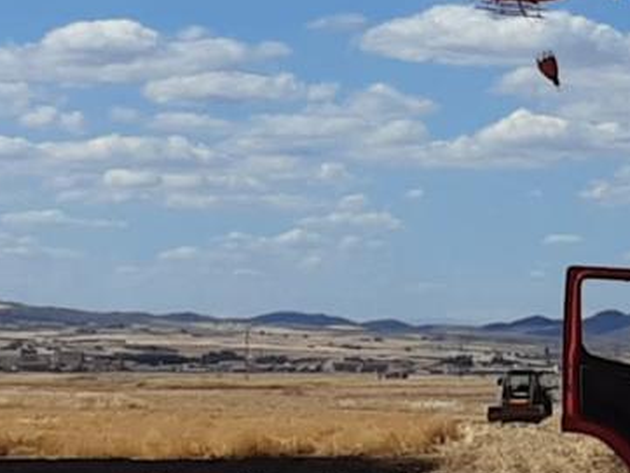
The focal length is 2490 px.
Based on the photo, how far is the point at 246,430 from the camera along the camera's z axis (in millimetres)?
71115

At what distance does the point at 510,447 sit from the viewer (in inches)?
2252

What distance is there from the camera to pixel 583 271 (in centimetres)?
1868

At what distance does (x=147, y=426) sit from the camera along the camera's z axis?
77.7m

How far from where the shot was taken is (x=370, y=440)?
215 ft
